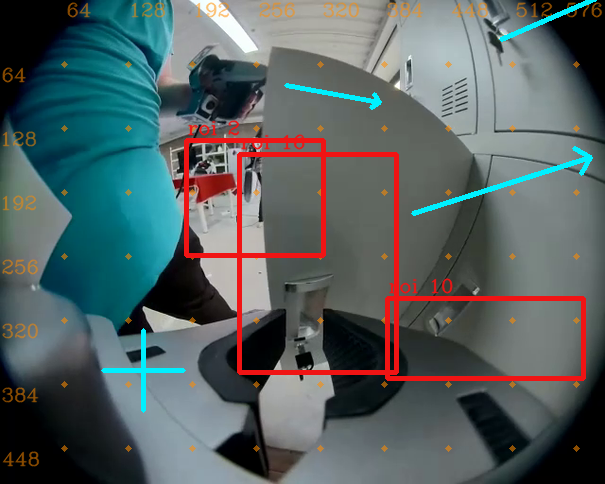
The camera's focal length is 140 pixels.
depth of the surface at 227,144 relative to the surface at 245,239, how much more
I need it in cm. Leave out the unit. 251
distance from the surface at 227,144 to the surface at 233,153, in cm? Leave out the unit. 84
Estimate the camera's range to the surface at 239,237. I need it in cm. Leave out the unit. 184
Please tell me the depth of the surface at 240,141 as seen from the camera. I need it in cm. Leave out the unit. 429
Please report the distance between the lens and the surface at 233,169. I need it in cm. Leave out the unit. 425
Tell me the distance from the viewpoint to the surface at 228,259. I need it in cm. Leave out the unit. 146
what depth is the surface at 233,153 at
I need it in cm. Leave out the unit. 407
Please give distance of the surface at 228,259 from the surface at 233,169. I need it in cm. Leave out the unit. 414
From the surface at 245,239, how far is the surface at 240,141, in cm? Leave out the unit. 465
